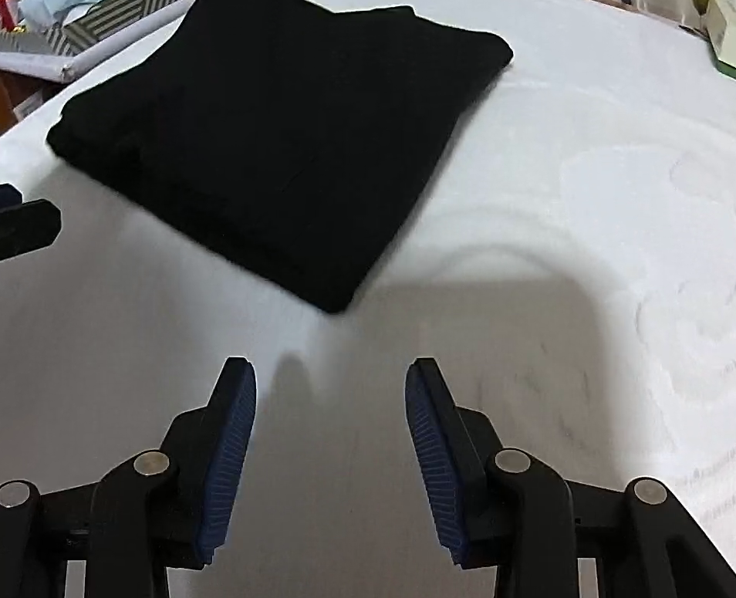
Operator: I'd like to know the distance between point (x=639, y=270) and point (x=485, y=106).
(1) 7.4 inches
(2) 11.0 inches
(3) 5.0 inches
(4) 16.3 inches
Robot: 3
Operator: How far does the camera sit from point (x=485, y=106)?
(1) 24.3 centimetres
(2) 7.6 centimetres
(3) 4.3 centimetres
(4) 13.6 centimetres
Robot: 1
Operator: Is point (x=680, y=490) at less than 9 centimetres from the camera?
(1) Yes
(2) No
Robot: 2
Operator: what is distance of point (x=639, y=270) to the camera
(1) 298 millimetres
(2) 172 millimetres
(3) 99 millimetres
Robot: 2
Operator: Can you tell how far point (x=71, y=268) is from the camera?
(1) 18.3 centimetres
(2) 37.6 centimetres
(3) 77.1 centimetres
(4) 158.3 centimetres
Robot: 1
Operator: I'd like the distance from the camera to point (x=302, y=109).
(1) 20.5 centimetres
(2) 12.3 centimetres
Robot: 1
